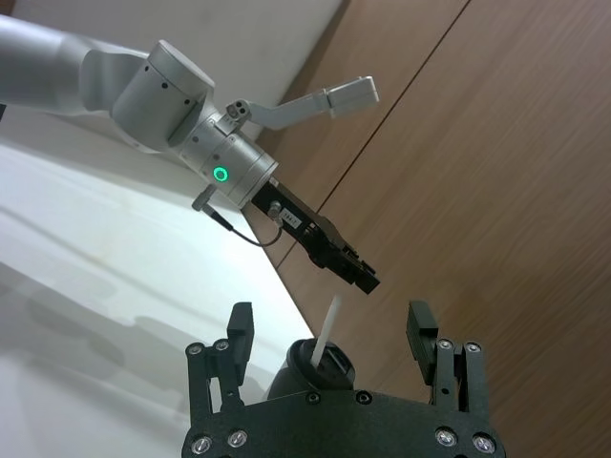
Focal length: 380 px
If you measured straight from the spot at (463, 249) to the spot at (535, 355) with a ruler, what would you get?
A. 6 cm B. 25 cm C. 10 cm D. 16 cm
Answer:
D. 16 cm
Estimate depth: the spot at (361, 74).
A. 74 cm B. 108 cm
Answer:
A. 74 cm
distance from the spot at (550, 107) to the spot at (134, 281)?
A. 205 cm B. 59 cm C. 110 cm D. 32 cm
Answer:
B. 59 cm
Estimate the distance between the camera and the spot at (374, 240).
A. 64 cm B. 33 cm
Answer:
A. 64 cm
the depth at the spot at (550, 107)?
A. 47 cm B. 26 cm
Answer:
A. 47 cm
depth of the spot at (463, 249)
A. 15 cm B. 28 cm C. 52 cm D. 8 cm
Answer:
C. 52 cm
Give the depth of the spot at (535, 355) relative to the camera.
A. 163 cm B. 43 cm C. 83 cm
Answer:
B. 43 cm
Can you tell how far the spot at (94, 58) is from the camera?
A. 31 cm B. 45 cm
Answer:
A. 31 cm
